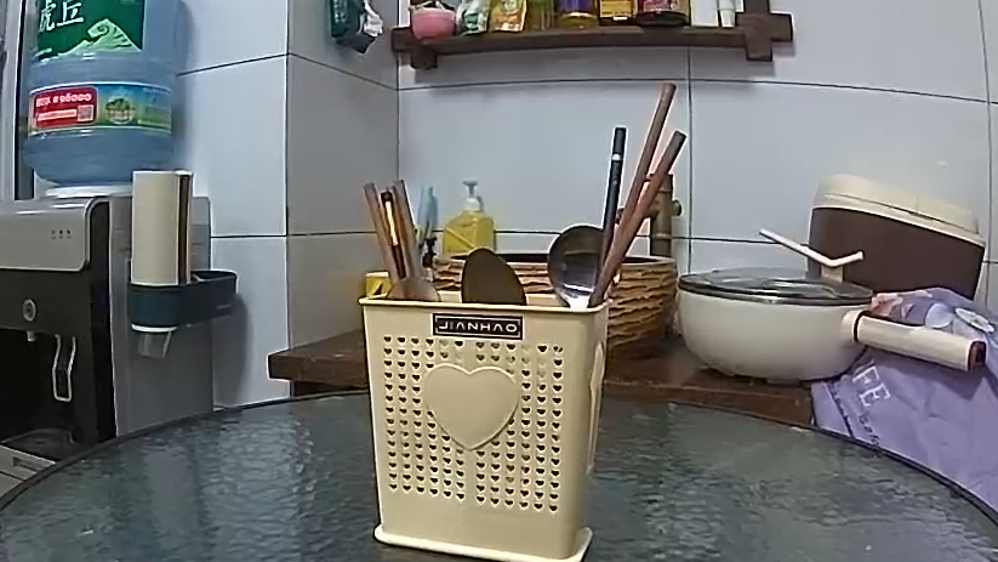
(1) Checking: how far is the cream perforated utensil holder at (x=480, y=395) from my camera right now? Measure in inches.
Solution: 16.7 inches
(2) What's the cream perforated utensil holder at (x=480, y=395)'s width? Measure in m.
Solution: 0.133 metres
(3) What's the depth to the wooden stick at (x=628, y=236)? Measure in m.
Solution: 0.419 metres
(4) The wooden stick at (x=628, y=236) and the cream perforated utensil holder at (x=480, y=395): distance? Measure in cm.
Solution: 12.6 centimetres
